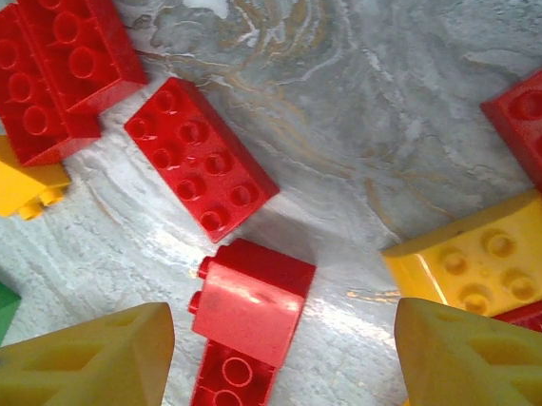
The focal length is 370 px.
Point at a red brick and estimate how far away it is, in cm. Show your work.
Pixel: (252, 301)
Opposite edges: (230, 348), (267, 248)
Span in the image = √((267 − 230)² + (348 − 248)²) = 107 px
Actual span ≈ 4.2 cm
Distance from the camera = focal length × actual span / span in the image = 370 × 4.2 / 107 = 14.5 cm
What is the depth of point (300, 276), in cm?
14.9
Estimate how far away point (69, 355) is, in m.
0.071
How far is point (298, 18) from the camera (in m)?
0.153
